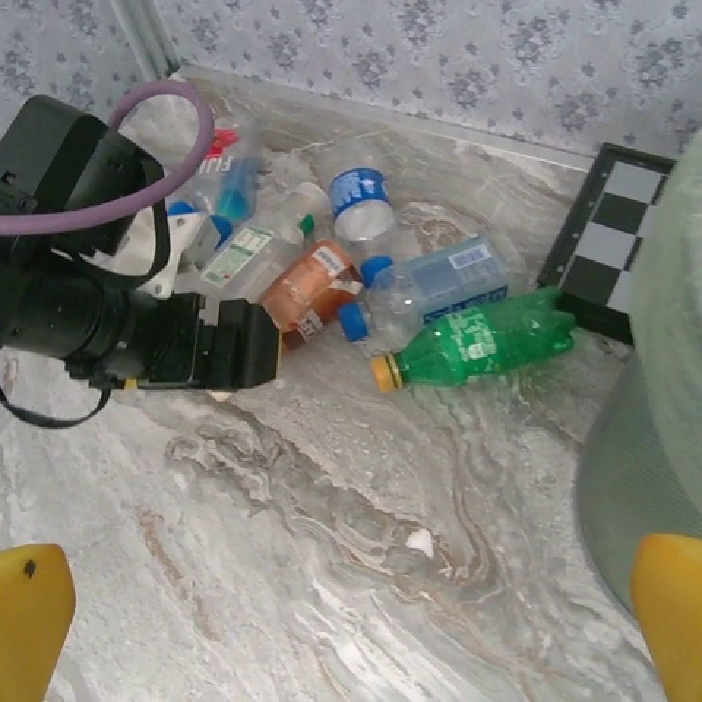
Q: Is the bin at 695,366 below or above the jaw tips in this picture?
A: above
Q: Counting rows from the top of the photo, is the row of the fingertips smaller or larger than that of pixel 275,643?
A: smaller
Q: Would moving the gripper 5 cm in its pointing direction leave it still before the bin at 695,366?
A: yes
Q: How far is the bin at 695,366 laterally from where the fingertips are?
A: right 11.2 cm
